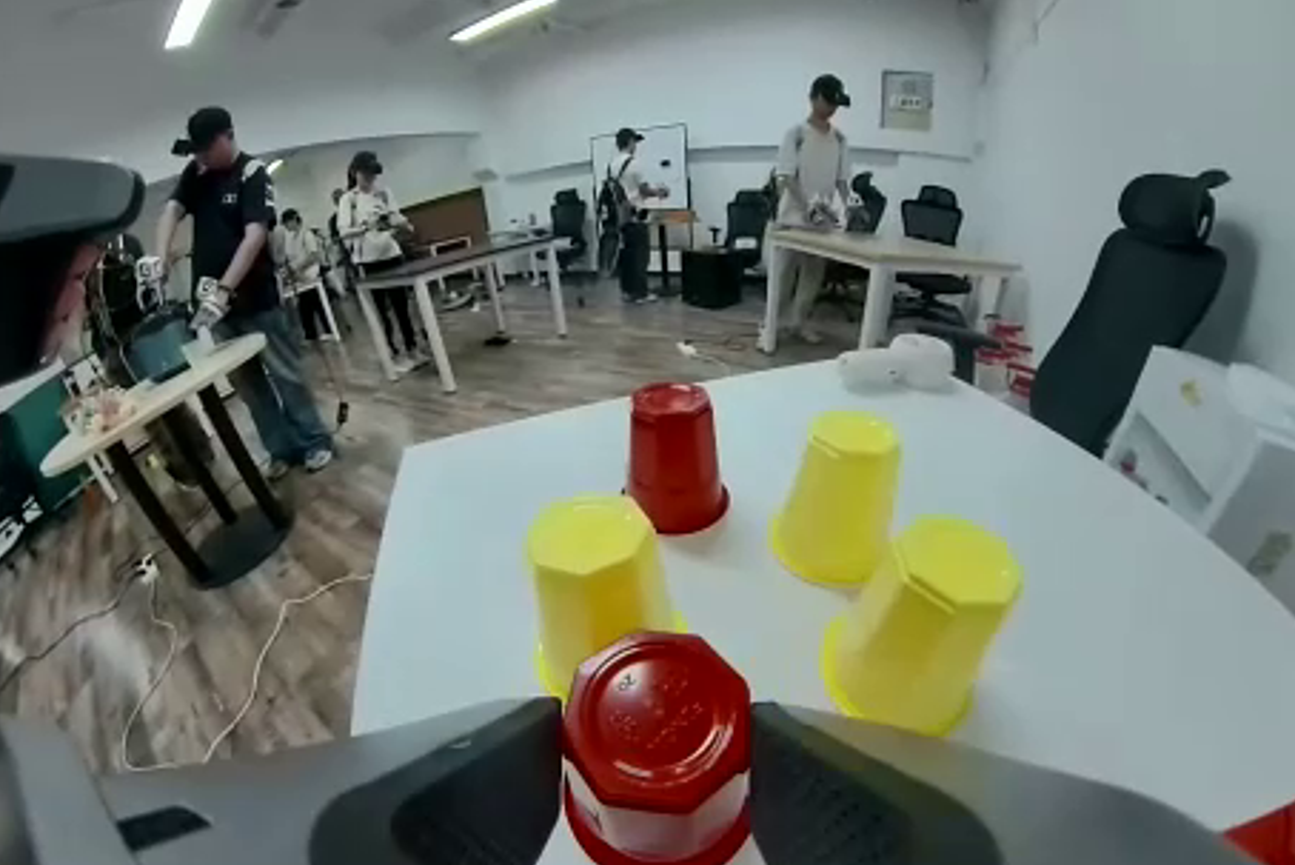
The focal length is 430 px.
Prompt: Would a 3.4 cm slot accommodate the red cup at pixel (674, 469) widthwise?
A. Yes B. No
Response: B

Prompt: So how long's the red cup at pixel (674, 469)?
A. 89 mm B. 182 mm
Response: A

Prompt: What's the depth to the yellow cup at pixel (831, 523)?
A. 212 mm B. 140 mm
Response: A

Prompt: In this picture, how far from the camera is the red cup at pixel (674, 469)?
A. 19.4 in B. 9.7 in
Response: B

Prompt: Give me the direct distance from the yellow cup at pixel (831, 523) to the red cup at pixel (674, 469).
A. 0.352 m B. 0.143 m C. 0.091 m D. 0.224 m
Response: C

